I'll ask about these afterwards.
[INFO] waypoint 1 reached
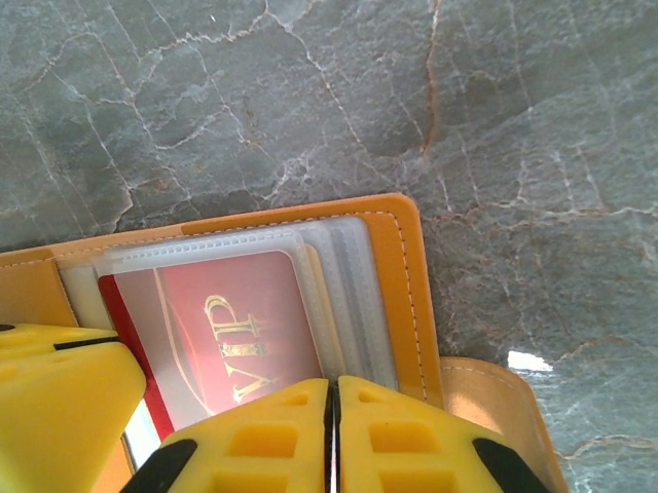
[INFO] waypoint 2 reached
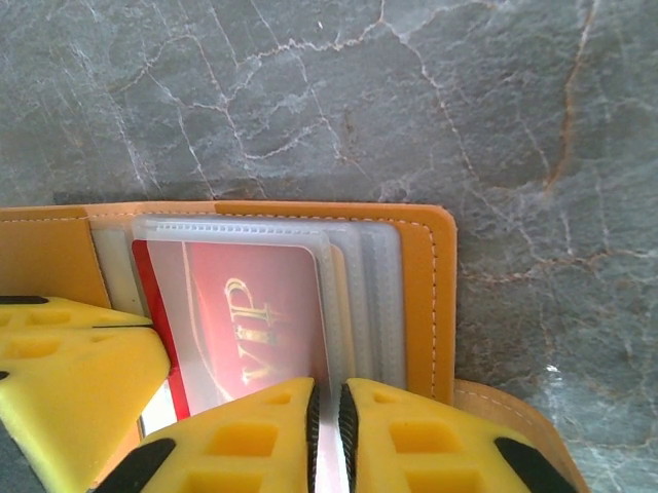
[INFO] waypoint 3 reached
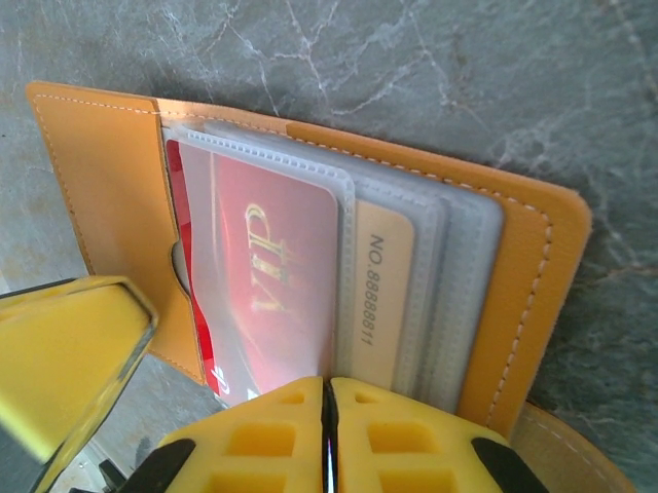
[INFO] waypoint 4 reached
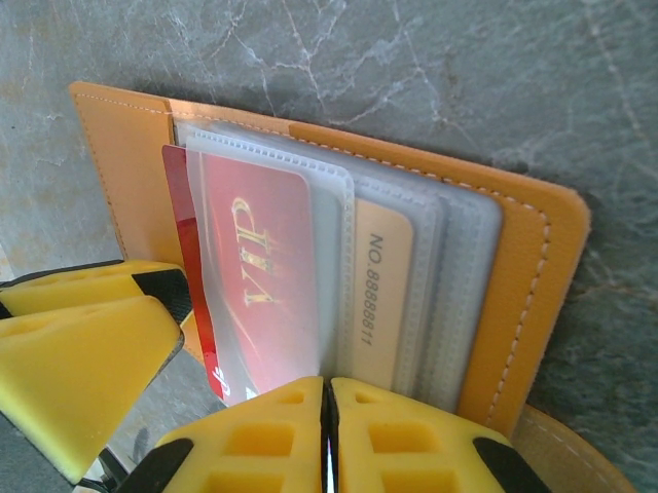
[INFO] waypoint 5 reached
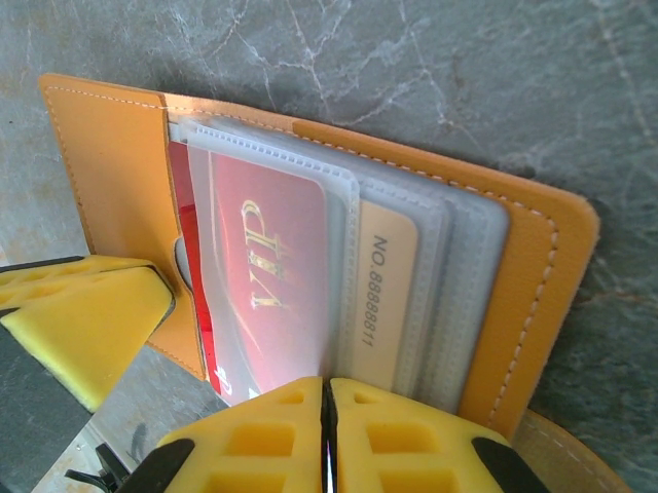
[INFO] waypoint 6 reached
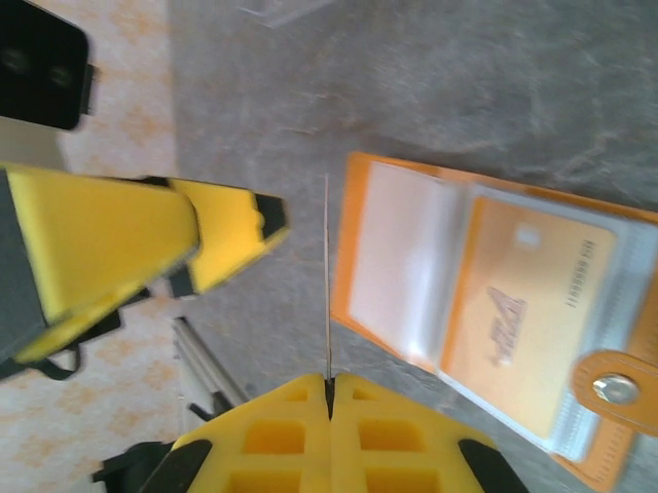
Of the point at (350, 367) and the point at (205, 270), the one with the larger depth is the point at (350, 367).
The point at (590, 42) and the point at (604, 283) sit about 8 centimeters from each other.
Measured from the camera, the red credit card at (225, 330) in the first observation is 10 centimeters away.
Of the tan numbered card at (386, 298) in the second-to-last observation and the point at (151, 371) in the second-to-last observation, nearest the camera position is the tan numbered card at (386, 298) in the second-to-last observation.
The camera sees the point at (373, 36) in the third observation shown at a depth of 7 centimeters.
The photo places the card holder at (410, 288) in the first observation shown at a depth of 9 centimeters.
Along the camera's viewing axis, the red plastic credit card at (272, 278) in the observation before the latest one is 9 centimeters out.
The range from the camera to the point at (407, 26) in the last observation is 20 centimeters.
